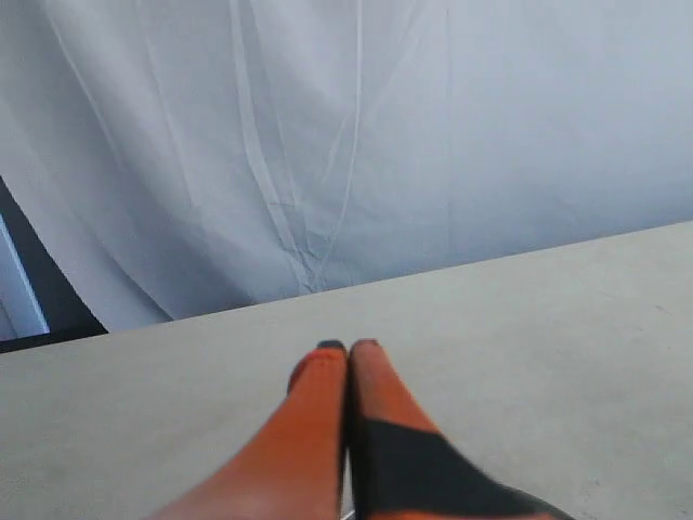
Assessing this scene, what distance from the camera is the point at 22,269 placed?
956 mm

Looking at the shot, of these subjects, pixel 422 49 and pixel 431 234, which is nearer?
pixel 422 49

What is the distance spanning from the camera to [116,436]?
54.8 centimetres

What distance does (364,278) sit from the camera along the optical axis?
91.0 cm

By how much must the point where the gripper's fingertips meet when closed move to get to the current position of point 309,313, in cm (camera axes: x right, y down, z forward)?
(-4.9, 7.2, 58.8)

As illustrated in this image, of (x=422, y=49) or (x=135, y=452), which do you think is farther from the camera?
(x=422, y=49)

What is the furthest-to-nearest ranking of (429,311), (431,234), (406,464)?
(431,234), (429,311), (406,464)

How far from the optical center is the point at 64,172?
0.739 metres

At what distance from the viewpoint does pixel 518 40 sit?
752 millimetres

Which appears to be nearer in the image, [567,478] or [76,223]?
[567,478]

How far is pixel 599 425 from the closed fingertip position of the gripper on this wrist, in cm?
48.7

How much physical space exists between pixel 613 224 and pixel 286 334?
638 mm

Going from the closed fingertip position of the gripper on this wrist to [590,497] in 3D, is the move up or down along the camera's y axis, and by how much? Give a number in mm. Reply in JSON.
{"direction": "down", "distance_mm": 187}

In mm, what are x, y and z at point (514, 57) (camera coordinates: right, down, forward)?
(242, -253, 764)

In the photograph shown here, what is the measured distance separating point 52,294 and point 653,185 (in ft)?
3.562

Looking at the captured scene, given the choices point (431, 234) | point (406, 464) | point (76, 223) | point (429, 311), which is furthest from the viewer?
point (431, 234)

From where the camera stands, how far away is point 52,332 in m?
1.024

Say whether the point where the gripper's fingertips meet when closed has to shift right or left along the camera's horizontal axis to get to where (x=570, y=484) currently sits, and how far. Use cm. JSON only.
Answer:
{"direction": "right", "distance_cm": 19.1}

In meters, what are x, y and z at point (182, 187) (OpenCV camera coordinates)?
(-0.233, -0.068, 0.765)

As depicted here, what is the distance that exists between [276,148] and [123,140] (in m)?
0.203

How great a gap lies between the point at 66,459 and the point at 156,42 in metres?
0.481

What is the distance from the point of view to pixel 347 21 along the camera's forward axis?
0.696 m

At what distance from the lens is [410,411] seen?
8.6 centimetres

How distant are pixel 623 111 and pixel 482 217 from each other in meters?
0.268

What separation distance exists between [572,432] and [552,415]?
2.5 centimetres

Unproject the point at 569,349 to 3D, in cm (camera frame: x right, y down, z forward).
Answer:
(25.5, 12.9, 61.2)

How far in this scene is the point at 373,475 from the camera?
0.070 metres
